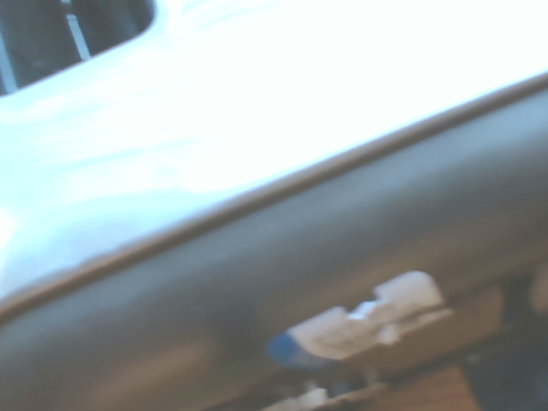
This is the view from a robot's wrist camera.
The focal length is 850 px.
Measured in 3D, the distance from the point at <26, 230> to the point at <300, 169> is 48 mm.
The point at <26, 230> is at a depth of 150 mm.
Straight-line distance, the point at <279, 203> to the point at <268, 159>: 8 mm.
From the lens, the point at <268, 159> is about 143 mm away.
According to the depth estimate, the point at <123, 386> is 153 mm from the camera.
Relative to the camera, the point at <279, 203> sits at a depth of 143 mm.
